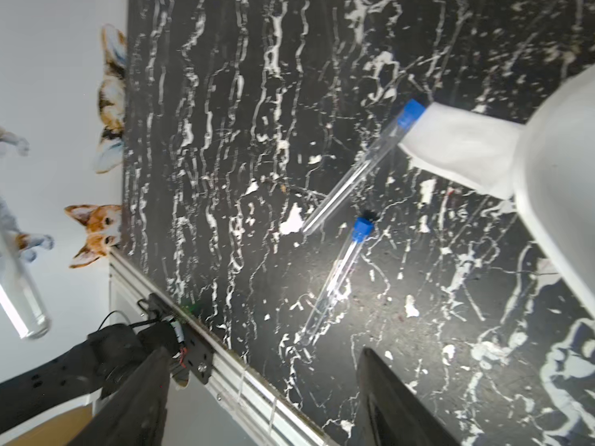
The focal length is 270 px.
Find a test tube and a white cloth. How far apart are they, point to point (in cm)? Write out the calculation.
Test tube: at (400, 125), depth ≈ 23.4 cm
White cloth: at (458, 143), depth ≈ 20.9 cm
Gap in the image plane ≈ 3.9 cm
Depth gap = 23.4 - 20.9 = 2.5 cm
Distance = √(gap in the image plane² + depth gap²) = √(3.9² + 2.5²) = 4.6 cm
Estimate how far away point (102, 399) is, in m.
0.355
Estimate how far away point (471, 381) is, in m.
0.224
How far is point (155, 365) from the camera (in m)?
0.083
